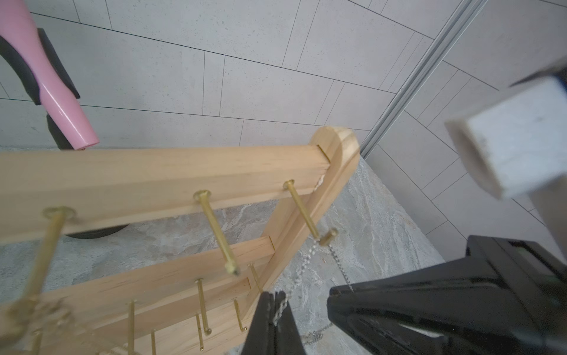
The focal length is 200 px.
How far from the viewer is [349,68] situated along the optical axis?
46.4cm

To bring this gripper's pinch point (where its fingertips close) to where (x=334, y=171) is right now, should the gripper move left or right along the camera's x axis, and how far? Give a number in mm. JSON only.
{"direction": "right", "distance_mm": 29}

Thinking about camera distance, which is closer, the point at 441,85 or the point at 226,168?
the point at 226,168

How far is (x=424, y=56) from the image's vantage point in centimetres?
50.5

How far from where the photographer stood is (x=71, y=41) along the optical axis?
0.288m

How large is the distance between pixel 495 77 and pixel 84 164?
26.52 inches

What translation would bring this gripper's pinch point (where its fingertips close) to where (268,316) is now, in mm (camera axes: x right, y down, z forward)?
(-3, -4, -19)

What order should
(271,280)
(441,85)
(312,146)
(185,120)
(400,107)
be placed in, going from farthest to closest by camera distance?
(400,107), (441,85), (185,120), (271,280), (312,146)

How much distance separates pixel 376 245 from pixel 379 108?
14.94 inches

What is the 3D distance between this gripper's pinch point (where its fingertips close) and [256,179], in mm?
55

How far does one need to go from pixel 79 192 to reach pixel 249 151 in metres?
0.056

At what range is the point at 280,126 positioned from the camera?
51.6 centimetres

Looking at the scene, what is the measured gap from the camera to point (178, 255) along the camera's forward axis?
0.305 metres

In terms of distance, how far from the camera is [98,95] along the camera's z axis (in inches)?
13.45

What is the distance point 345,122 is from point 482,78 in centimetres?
29.4

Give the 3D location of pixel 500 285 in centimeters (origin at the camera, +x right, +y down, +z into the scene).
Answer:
(9.9, 4.0, 8.6)

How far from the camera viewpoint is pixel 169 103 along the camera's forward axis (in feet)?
1.277

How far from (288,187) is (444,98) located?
24.44 inches

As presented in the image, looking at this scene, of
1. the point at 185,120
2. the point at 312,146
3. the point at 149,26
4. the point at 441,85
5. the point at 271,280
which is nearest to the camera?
the point at 312,146

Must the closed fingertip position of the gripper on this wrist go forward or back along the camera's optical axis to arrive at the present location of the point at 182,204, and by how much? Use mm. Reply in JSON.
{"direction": "back", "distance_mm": 18}

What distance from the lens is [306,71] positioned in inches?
17.13

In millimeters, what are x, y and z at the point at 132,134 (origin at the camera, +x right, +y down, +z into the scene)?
(-291, -100, 405)

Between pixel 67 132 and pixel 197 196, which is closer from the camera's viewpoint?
pixel 197 196

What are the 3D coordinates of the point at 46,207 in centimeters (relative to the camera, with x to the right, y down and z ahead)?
(-6.5, 0.6, 5.7)

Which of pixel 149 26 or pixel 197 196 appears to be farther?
pixel 149 26

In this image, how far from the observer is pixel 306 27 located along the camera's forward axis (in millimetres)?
374

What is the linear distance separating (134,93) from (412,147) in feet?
2.254
